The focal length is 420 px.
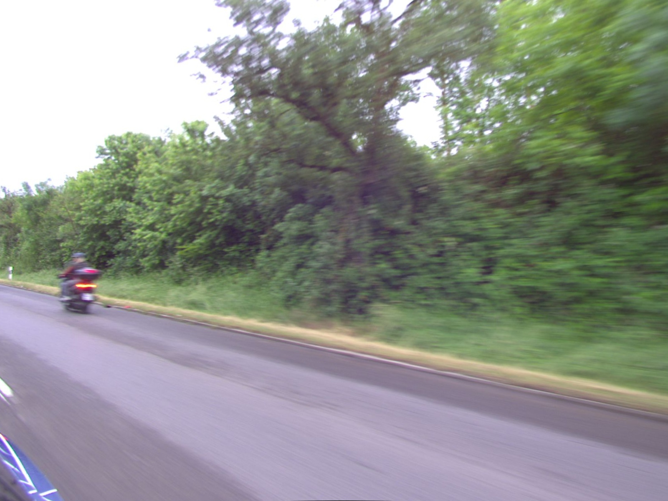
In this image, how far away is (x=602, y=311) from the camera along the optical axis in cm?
756

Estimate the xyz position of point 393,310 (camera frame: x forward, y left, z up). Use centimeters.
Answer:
(976, -139, -138)

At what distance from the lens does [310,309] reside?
1122 centimetres

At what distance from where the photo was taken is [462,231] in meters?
10.3

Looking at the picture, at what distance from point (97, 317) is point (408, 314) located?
28.2 feet

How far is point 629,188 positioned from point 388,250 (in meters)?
5.46

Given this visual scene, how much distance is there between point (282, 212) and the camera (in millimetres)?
15407

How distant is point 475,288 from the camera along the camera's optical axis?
915cm

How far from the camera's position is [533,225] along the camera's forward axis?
9449 mm

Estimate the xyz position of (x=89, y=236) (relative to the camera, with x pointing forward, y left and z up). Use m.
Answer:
(25.26, 14.57, 0.78)

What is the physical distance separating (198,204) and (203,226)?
2.73 m

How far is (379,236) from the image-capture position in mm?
11073

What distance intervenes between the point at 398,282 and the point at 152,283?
13949 mm

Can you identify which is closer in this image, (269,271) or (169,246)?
(269,271)

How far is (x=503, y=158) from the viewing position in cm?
1178

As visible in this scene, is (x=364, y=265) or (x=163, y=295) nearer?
(x=364, y=265)

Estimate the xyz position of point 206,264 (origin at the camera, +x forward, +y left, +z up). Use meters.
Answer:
(18.67, 5.67, -0.63)

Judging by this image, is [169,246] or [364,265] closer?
[364,265]

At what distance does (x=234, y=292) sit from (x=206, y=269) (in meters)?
3.90

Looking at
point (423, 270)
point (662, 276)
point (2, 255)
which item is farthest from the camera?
point (2, 255)

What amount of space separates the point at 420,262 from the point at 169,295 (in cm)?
1006

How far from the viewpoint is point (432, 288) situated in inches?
385

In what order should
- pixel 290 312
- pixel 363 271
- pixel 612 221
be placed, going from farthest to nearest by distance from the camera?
1. pixel 290 312
2. pixel 363 271
3. pixel 612 221
